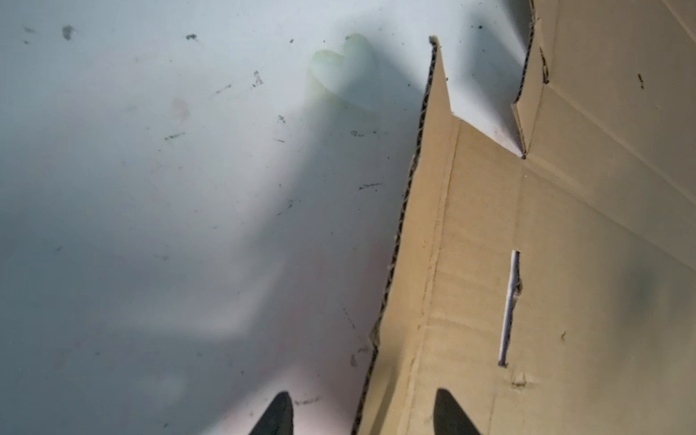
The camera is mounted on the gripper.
> Say the depth of point (374, 62).
(a) 14 centimetres
(b) 21 centimetres
a
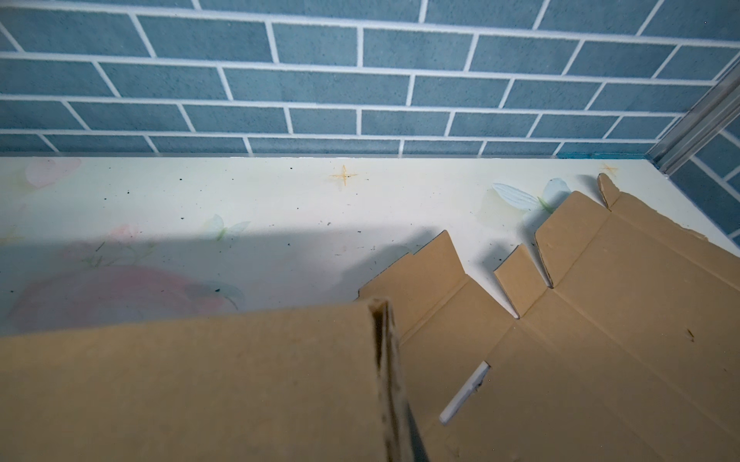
> Say the depth of point (396, 146).
(a) 68 centimetres
(b) 39 centimetres
b
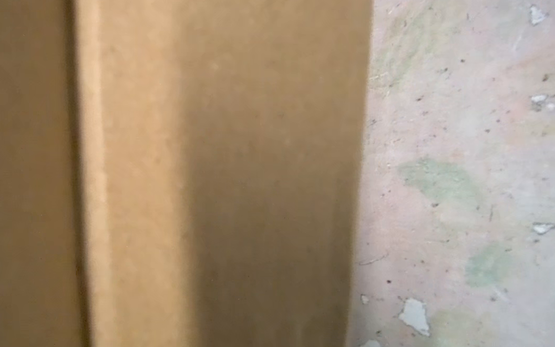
> Say the depth of point (397, 333).
(a) 32 centimetres
(b) 20 centimetres
(c) 53 centimetres
(d) 87 centimetres
b
